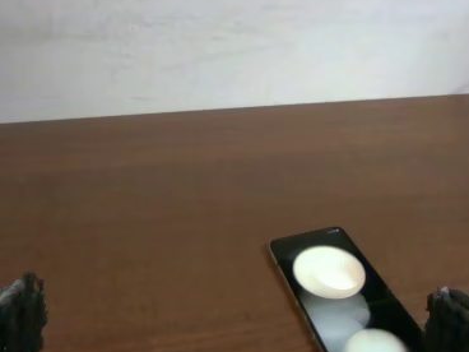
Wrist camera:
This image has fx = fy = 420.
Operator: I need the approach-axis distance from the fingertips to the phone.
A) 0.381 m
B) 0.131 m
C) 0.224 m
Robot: B) 0.131 m
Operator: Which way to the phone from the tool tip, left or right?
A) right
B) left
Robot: A) right
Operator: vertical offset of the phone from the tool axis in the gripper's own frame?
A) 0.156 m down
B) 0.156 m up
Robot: A) 0.156 m down
